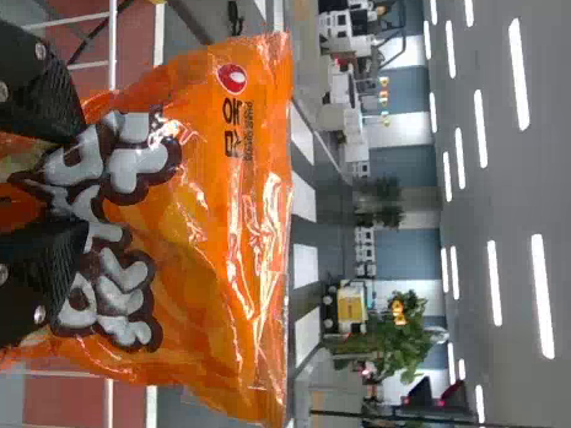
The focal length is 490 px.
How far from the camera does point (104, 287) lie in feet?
0.516

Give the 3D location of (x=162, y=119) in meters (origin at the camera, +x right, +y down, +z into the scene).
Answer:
(-0.039, -0.030, 0.151)

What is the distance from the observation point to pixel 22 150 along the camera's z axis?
0.153 meters

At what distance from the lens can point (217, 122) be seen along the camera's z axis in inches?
6.34

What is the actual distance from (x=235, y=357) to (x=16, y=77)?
10.8 cm

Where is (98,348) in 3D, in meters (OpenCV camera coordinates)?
(-0.063, 0.046, 0.162)

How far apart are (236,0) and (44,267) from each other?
137.3cm

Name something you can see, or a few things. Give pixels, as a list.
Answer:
- orange bag [224,207]

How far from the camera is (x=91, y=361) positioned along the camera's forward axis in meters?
0.163

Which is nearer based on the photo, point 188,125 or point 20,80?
point 20,80

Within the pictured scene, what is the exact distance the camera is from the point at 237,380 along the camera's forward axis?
163 mm

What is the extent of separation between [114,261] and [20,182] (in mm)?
41

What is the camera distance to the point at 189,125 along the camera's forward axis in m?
0.155

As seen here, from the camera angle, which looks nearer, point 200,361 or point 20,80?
point 20,80

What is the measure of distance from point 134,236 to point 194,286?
25mm

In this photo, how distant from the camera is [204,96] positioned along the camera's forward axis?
0.158 m

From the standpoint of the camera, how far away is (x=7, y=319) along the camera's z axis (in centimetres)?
12.8

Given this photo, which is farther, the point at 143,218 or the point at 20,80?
the point at 143,218
